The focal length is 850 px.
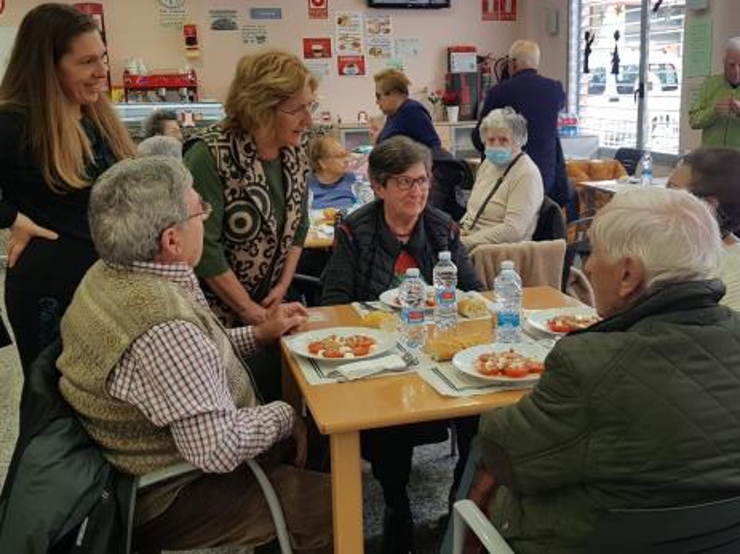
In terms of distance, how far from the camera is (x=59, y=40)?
2.22 metres

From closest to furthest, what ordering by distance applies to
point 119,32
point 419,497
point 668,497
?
point 668,497
point 419,497
point 119,32

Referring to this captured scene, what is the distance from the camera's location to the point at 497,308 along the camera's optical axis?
2309 mm

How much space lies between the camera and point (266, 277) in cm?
257

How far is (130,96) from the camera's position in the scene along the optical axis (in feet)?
26.0

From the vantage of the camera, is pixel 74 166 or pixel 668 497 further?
pixel 74 166

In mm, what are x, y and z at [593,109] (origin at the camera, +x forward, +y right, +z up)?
(7984, 2129, 1598)

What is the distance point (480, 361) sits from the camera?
192 cm

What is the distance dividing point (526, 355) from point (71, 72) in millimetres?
1364

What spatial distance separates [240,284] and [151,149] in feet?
4.50

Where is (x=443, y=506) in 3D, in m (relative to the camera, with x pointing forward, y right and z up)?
(2.77, 0.24, -0.75)

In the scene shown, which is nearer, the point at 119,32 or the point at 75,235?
the point at 75,235

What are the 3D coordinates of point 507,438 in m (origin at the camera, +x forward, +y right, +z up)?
(1.40, 0.23, -0.27)

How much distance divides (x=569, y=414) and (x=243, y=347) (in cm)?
119

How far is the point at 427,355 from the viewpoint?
2.06m

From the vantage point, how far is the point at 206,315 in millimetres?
1876

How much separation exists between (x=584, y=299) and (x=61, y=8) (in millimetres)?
1911

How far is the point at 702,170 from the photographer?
2152mm

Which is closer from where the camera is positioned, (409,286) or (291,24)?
(409,286)

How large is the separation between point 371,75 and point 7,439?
5.86 metres

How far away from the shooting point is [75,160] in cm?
227

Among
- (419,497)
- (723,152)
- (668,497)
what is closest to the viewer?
(668,497)

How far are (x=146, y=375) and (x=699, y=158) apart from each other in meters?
1.49
